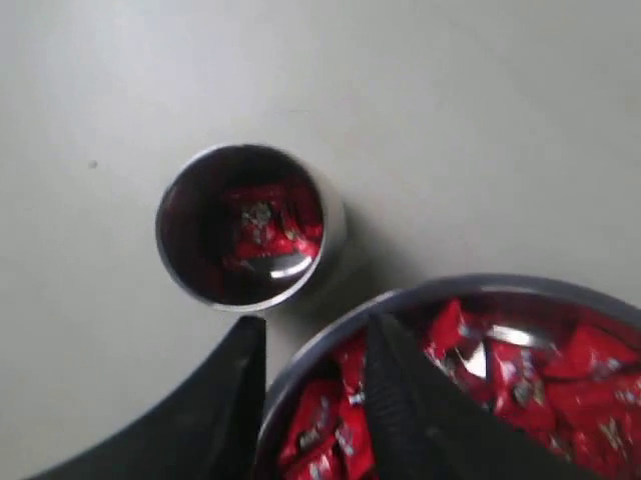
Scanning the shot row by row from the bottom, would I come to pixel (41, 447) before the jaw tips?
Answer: Yes
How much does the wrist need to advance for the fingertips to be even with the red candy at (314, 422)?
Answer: Roughly 79 mm
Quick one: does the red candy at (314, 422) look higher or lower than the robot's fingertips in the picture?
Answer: Lower
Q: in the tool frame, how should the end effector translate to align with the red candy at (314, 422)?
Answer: 0 mm to the left, 95 mm down
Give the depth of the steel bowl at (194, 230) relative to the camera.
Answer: Roughly 206 mm
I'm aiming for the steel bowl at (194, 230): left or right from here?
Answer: Left
